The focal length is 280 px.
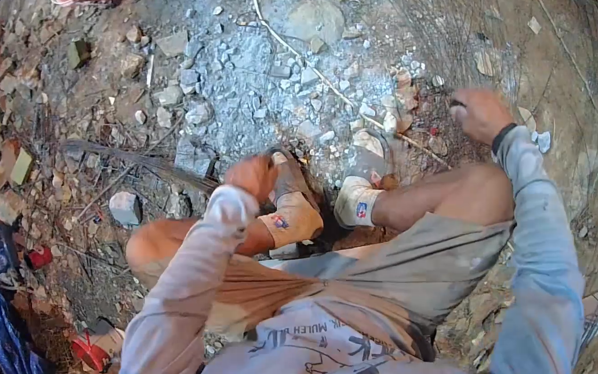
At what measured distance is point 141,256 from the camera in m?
0.406

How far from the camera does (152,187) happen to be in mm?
768

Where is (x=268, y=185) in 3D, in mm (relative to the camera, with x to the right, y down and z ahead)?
(-52, -2, 478)

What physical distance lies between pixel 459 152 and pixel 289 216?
0.483 meters

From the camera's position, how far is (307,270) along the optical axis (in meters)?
0.698

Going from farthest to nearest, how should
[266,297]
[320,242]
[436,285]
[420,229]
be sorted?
1. [320,242]
2. [266,297]
3. [420,229]
4. [436,285]

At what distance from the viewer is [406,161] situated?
26.99 inches

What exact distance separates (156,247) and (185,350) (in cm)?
22.8

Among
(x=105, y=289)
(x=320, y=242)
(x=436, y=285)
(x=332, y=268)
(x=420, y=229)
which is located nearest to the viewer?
(x=436, y=285)

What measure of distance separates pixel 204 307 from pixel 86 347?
950 millimetres

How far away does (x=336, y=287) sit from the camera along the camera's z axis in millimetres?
446

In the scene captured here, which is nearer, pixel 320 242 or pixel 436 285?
pixel 436 285

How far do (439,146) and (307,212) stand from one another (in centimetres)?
39.2

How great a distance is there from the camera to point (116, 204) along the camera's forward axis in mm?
758

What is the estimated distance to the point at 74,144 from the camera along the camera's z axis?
76.0cm

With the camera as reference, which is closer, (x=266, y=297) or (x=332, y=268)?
(x=266, y=297)

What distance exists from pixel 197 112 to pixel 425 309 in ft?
2.222

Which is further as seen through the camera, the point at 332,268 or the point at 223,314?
the point at 332,268

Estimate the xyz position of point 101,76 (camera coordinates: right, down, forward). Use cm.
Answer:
(-65.0, -36.5, 70.3)

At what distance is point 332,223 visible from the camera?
754 millimetres

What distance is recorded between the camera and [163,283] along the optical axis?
0.314m

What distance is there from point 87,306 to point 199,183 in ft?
3.108

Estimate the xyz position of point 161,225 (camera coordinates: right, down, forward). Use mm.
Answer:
(-246, 71, 456)
